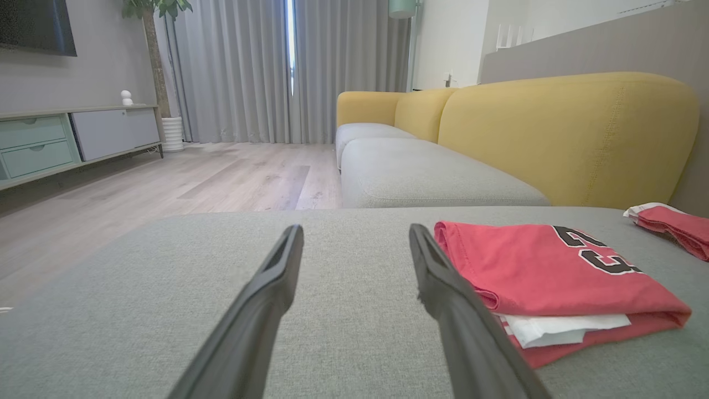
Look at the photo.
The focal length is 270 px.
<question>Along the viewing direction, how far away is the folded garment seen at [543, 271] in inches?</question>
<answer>About 10.3 in</answer>
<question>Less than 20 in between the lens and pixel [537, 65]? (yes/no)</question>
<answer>No</answer>
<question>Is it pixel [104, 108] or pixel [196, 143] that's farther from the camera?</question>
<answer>Pixel [196, 143]</answer>
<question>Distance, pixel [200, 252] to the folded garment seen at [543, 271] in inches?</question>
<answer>About 15.5 in</answer>
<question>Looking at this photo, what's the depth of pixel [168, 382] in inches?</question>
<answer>About 7.4 in</answer>
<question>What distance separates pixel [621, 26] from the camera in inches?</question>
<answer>About 33.3 in</answer>
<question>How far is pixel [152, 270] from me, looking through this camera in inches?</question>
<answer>About 12.3 in</answer>
